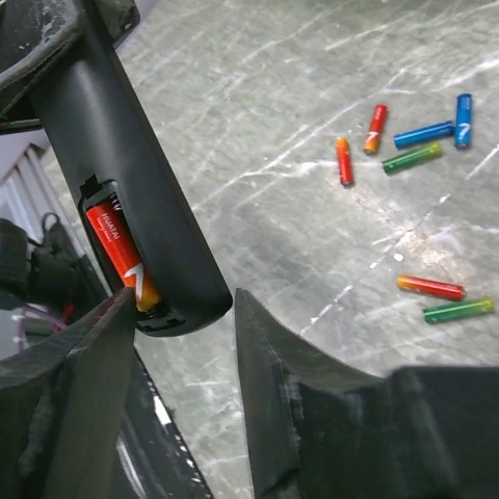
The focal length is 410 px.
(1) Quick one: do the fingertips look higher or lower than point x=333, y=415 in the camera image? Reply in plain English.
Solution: The fingertips are higher in the camera image.
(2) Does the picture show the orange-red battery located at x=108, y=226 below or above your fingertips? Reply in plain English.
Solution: The orange-red battery located at x=108, y=226 appears above the fingertips in the picture.
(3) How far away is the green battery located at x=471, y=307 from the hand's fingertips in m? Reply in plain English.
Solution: The gap between the jaw tips and the green battery located at x=471, y=307 is about 0.239 m.
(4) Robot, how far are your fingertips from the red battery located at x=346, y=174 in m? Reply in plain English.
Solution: From the end effector fingertips to the red battery located at x=346, y=174 it is 0.263 m.
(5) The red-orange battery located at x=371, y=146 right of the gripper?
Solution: yes
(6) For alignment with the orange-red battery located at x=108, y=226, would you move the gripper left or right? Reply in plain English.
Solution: In this image, the orange-red battery located at x=108, y=226 sits on the gripper's left.
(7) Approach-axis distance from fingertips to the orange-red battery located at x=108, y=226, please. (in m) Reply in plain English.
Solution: Along the gripper's pointing direction, the orange-red battery located at x=108, y=226 lies ahead of the fingertips by 0.019 m.
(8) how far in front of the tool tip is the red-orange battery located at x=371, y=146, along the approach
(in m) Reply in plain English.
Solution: Only counting the approach direction, the red-orange battery located at x=371, y=146 is forward of the fingertip plane by 0.212 m.
